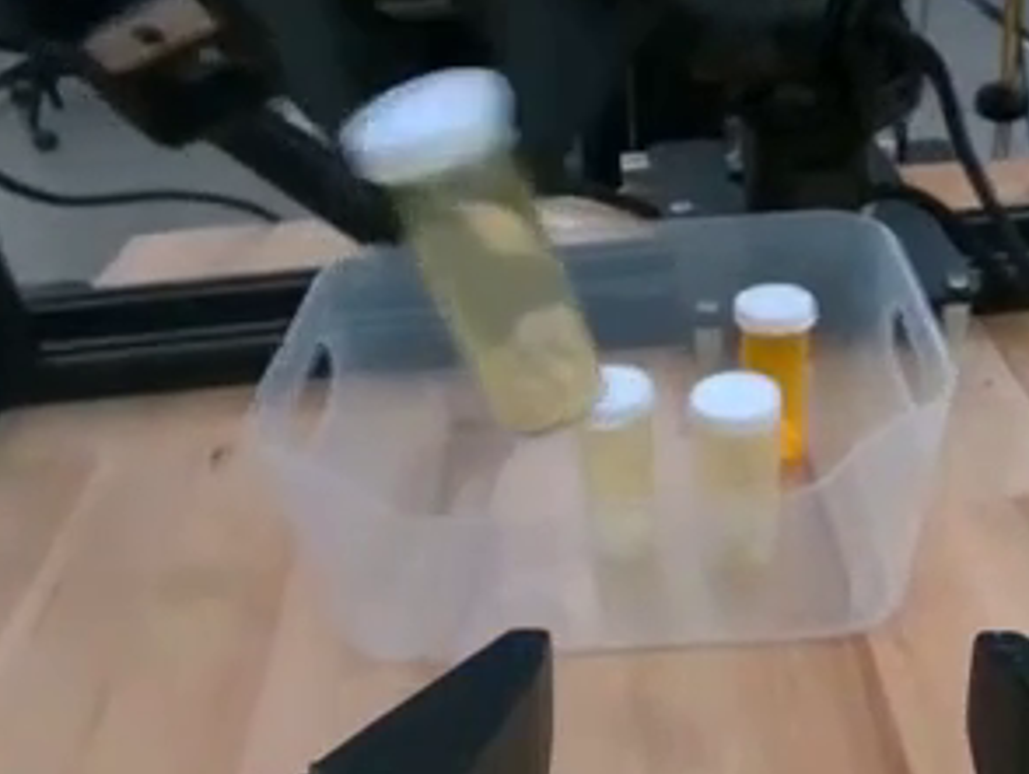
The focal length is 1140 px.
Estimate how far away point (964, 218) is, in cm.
53.8
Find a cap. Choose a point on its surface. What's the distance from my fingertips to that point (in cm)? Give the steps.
Where the fingertips would meet: at (778, 674), depth ≈ 10.9 cm
Cap: at (733, 401), depth ≈ 33.3 cm
Forward = object depth − fingertip depth = 33.3 − 10.9 = 22.4 cm
Right of the fingertips ≈ 0.9 cm
Down from the fingertips ≈ -4.2 cm
Total distance = √(forward² + right² + down²) = √(22.4² + 0.9² + (-4.2)²) = 22.8 cm
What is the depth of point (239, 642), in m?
0.359
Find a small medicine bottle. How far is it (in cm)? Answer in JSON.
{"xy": [432, 134], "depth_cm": 17.5}
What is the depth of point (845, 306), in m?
0.415
